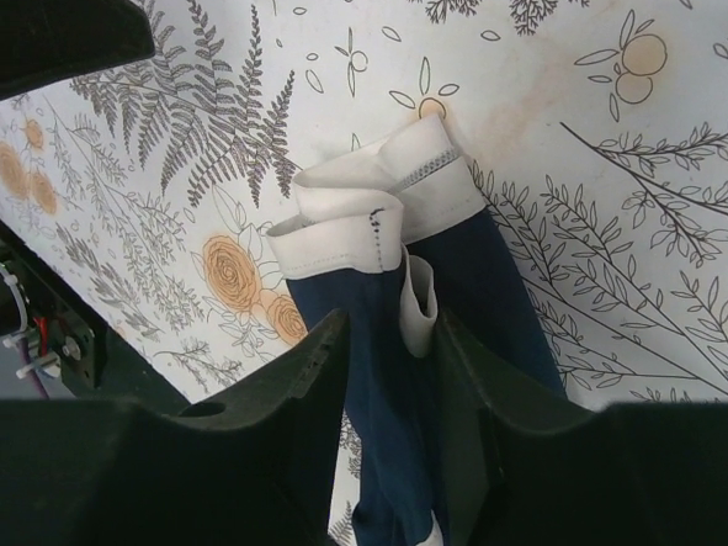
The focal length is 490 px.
Q: Does the extended centerline of the gripper come within 5 cm of the navy fabric at pixel (481,286)? Answer yes or no.
A: yes
Q: From the camera, how far is the navy fabric at pixel (481,286), in cm? No need to be exact.
A: 14
